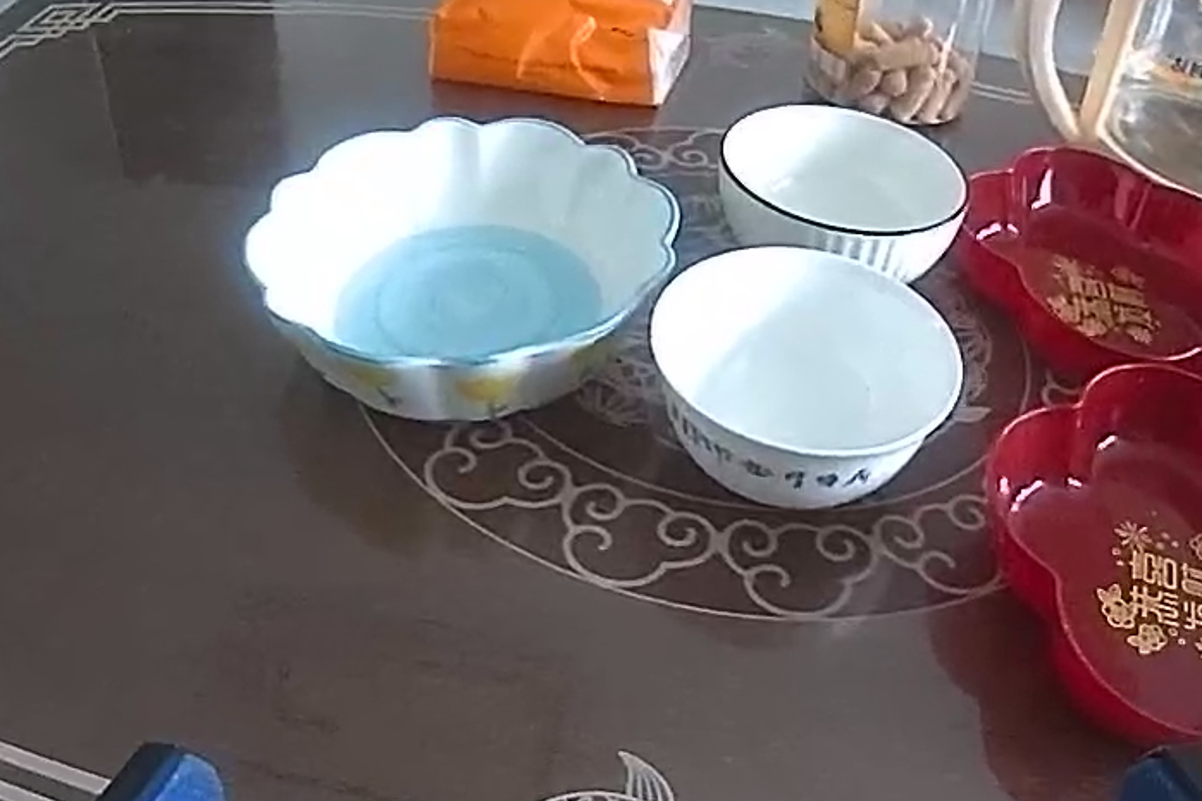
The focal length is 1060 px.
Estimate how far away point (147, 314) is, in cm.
44.7
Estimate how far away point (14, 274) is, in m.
0.46
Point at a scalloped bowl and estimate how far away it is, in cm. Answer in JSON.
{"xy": [453, 269], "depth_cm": 46.8}
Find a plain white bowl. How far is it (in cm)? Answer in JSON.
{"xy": [806, 371], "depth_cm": 40.9}
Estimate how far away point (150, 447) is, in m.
0.39
